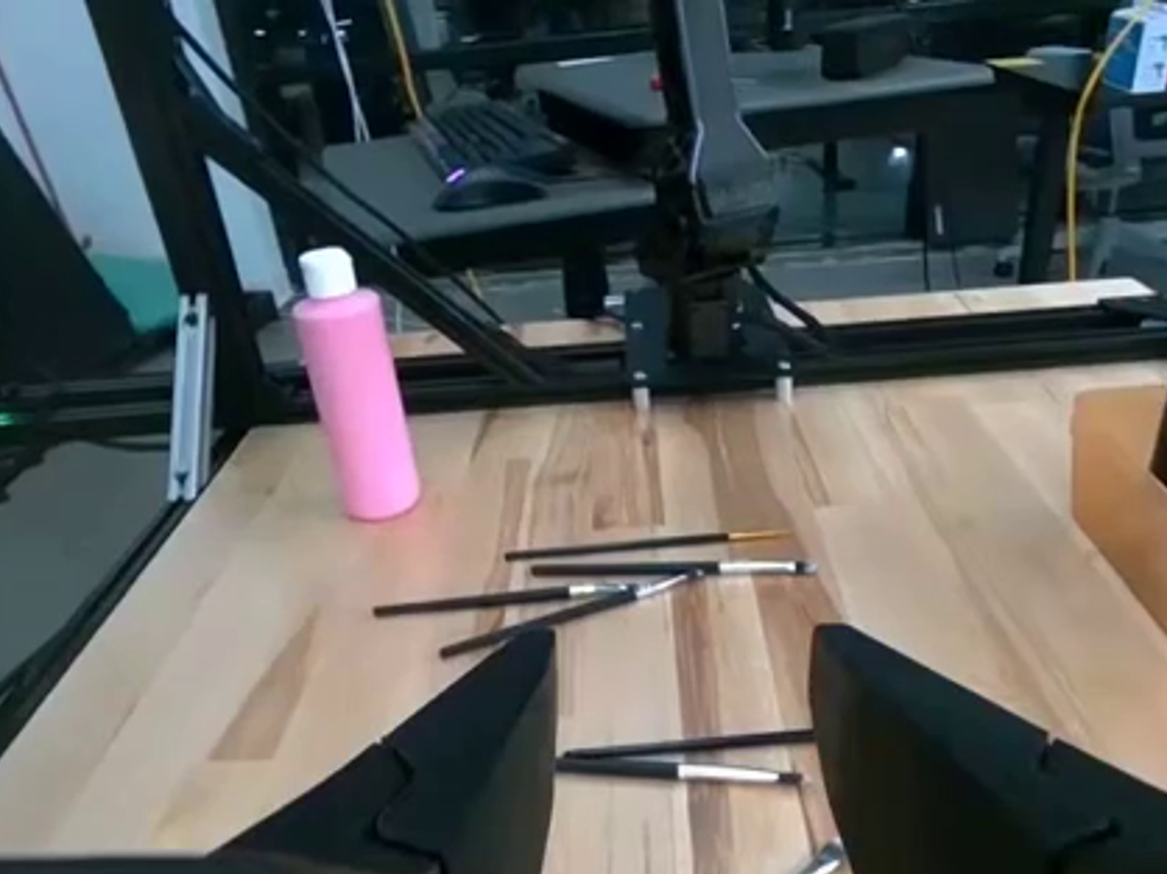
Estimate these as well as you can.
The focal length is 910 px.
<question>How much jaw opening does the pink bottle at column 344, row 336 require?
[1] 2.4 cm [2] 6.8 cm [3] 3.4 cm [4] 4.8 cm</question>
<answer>4</answer>
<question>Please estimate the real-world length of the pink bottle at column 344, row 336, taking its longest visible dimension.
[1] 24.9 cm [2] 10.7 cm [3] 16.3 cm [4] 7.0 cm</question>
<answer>3</answer>
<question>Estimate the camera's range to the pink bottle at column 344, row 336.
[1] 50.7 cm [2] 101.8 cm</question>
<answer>1</answer>
